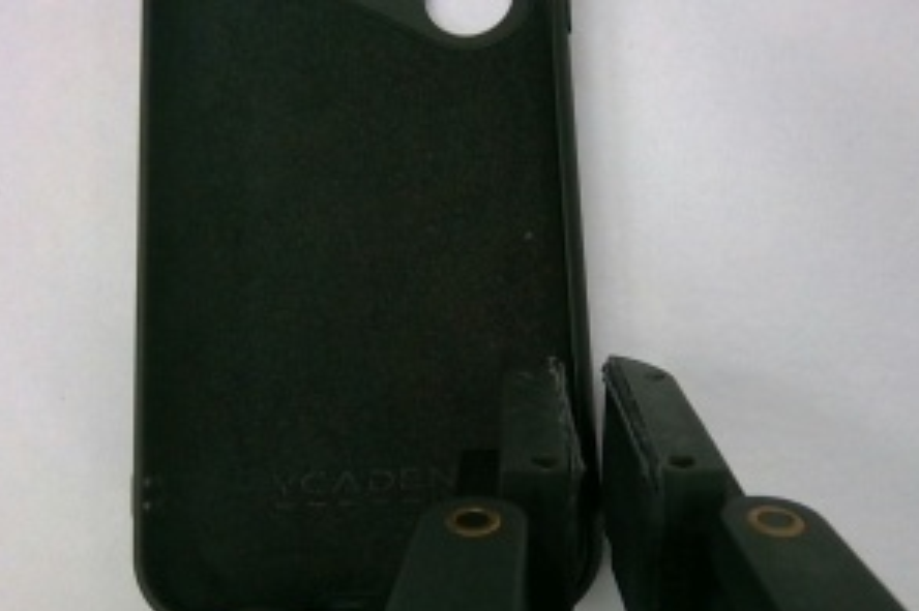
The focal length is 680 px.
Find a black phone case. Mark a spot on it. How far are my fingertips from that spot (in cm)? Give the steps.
Where the fingertips would meet: at (576, 411), depth ≈ 11.2 cm
Black phone case: at (361, 274), depth ≈ 9.5 cm
Ahead = object depth - fingertip depth = 9.5 - 11.2 = -1.7 cm
Right of the fingertips ≈ -3.1 cm
Down from the fingertips ≈ -2.0 cm
Total distance = sqrt(ahead^2 + right^2 + down^2) = sqrt((-1.7)^2 + (-3.1)^2 + (-2.0)^2) = 4.1 cm
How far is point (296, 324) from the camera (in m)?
0.09
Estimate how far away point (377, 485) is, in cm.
9.2
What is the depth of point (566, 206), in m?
0.10
